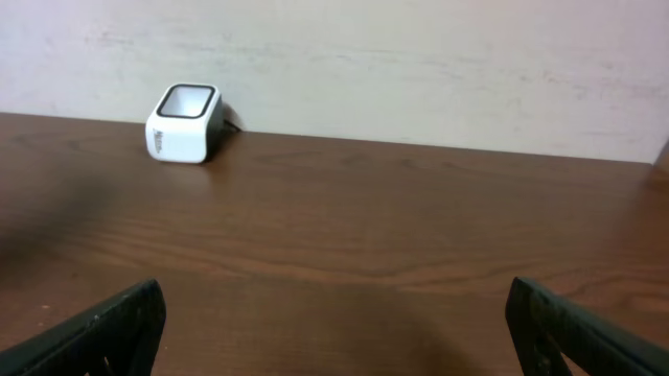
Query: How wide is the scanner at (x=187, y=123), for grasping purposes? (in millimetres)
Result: 119
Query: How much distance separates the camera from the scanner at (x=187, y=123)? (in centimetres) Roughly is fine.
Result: 47
